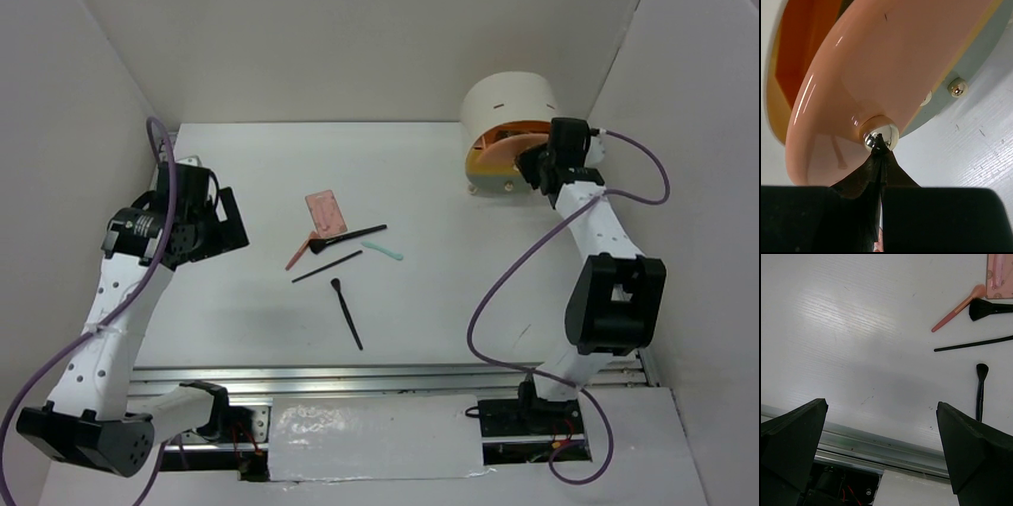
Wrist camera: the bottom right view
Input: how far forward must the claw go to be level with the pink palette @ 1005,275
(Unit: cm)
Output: Approximately 30 cm.
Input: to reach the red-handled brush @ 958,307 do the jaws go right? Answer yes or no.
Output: Yes.
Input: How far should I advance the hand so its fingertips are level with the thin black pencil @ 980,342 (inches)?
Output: Approximately 9 in.
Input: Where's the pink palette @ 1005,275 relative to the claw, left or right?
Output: Right.
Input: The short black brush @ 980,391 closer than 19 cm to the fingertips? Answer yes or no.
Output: No.
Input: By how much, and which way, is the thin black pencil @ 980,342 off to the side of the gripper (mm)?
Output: Right 177 mm.
